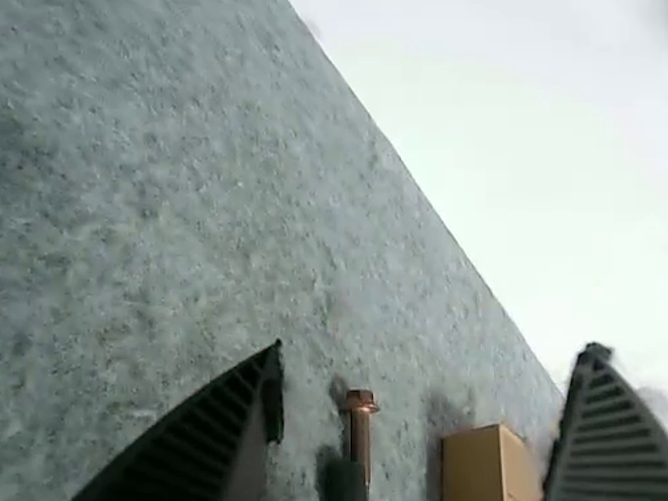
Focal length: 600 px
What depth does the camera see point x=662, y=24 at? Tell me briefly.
It's about 14.8 inches away.
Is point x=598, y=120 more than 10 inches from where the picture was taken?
Yep.
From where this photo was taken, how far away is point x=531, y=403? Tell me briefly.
Around 20.9 inches.
